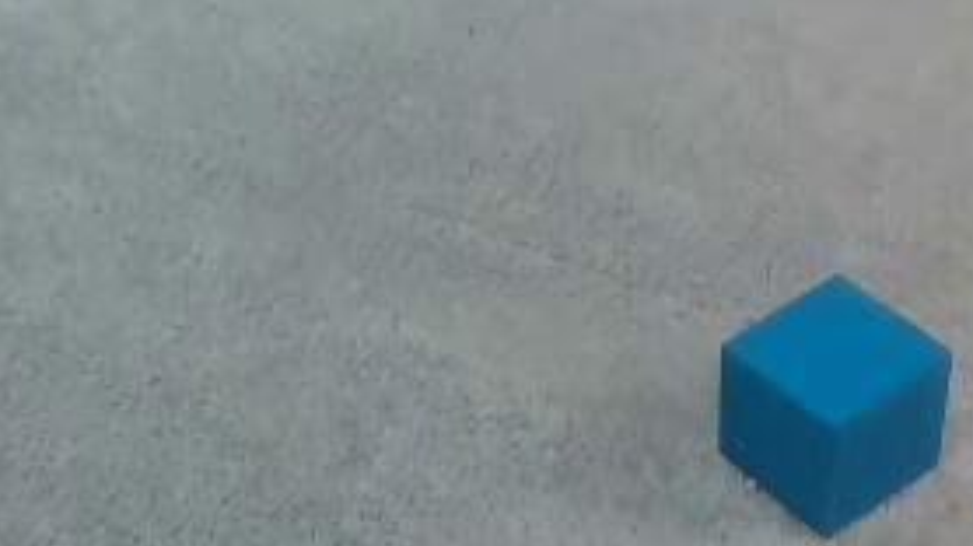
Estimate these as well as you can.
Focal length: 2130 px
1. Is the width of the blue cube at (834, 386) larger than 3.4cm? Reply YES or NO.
YES
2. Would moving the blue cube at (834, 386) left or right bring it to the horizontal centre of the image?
left
